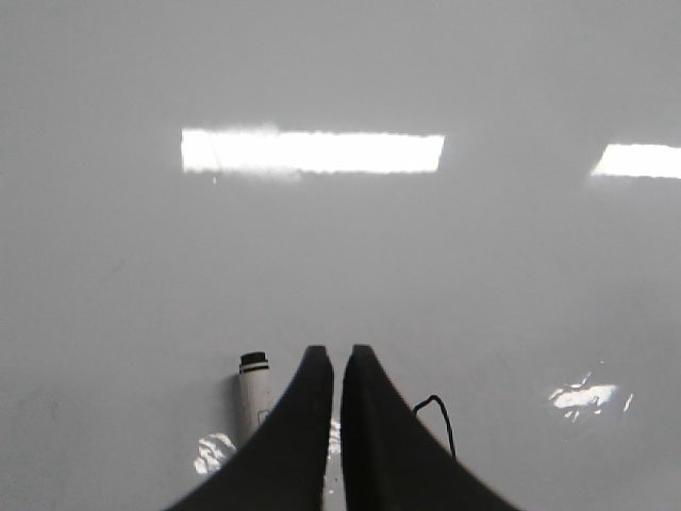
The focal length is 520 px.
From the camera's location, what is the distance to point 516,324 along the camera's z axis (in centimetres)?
34.7

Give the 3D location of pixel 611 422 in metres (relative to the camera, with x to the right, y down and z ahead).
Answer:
(0.177, 0.123, 0.348)

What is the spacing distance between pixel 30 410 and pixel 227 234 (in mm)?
126

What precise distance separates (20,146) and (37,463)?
158 mm

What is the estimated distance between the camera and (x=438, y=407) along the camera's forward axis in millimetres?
313

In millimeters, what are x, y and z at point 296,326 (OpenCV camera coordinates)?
(-26, 53, 299)

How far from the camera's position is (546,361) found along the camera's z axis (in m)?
0.346

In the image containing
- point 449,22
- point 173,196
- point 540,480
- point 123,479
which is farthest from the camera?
point 449,22

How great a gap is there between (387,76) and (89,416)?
10.75 inches

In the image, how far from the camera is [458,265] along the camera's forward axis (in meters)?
0.345

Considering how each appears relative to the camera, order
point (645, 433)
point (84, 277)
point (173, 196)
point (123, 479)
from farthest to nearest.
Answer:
point (645, 433) > point (173, 196) > point (84, 277) > point (123, 479)

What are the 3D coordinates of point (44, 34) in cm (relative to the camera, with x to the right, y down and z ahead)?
(-16.5, -11.1, 29.4)

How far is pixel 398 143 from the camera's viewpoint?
0.355 m

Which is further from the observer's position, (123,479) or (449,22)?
(449,22)

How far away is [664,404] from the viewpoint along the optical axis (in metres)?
0.365

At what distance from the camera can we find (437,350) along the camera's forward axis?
1.061 ft

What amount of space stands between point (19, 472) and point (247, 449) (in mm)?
224

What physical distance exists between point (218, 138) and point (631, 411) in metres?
0.323

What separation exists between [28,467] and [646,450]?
14.27 inches

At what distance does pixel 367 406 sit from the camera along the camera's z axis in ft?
0.285

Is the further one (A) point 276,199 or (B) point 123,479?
(A) point 276,199

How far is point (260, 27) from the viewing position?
34.0 cm
